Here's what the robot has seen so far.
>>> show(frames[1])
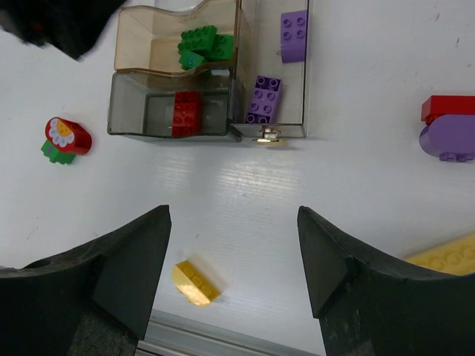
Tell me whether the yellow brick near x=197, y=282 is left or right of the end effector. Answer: left
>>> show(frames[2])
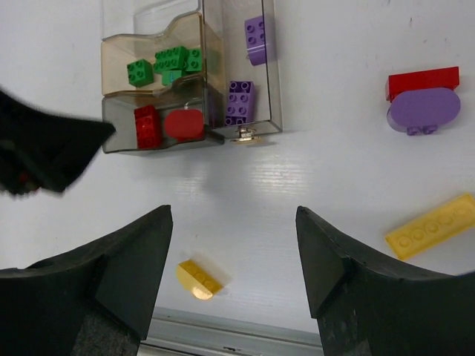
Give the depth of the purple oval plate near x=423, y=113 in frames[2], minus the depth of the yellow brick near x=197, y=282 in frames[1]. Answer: -6.1 centimetres
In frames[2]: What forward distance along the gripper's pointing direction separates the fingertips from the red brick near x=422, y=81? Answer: approx. 18.7 centimetres
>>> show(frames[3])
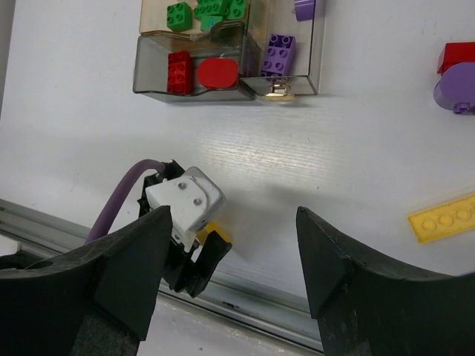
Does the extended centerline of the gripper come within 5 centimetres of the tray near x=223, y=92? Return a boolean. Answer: false
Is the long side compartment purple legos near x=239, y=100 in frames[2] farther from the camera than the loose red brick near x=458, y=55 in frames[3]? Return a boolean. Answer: true
